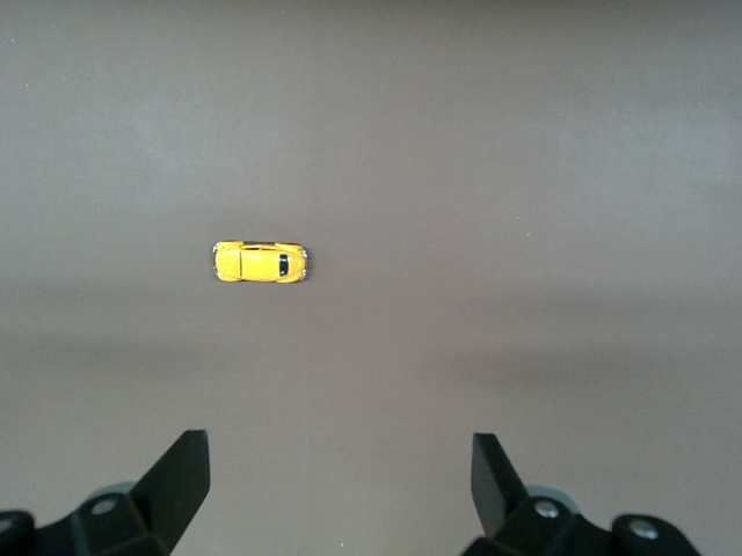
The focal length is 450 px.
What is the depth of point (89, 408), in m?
0.574
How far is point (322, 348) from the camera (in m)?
0.552
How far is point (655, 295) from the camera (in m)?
0.526
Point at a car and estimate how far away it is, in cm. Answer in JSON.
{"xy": [240, 261], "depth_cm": 51.0}
